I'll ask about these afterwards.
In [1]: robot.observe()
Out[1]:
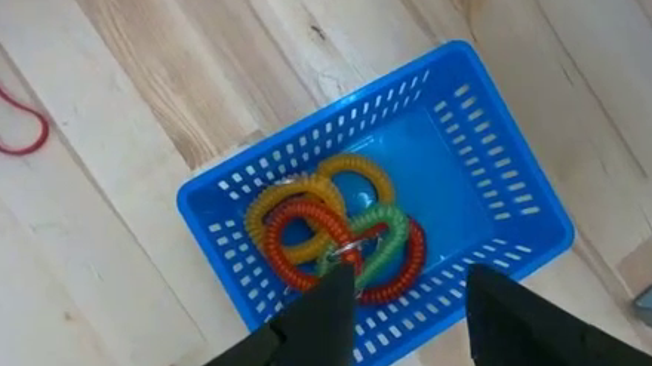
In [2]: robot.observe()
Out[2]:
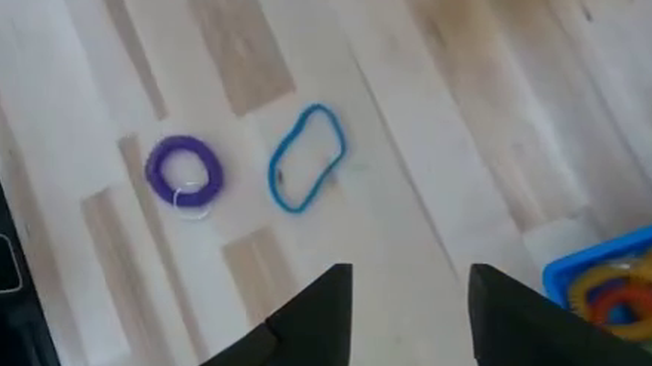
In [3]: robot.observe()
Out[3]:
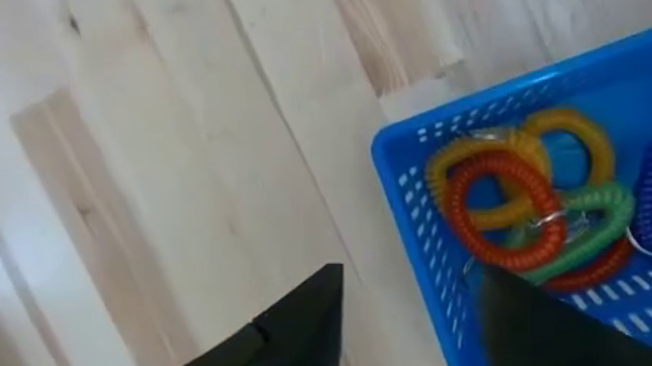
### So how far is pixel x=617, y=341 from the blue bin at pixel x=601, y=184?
Approximately 14.3 cm.

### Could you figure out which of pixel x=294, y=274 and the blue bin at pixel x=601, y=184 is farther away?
Pixel x=294, y=274.

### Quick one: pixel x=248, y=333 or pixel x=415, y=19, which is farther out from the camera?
Pixel x=415, y=19.

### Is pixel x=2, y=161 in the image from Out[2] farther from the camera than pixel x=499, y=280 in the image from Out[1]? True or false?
True.

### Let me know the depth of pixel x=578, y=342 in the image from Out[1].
Approximately 6.4 cm.

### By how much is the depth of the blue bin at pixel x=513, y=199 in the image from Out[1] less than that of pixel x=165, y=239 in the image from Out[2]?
8.9 cm.

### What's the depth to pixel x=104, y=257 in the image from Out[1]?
Approximately 26.2 cm.

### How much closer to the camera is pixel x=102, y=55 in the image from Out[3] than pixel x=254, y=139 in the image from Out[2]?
7.8 cm.

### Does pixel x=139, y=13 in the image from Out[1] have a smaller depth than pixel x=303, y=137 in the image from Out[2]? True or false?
True.

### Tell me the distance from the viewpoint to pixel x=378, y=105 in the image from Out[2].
Approximately 30.9 cm.

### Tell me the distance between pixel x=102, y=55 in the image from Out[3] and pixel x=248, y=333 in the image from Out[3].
Approximately 22.1 cm.

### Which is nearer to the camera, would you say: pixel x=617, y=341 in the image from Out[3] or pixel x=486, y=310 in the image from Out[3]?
Pixel x=617, y=341 in the image from Out[3].

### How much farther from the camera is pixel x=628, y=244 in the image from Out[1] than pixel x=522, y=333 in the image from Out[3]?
20.5 cm.

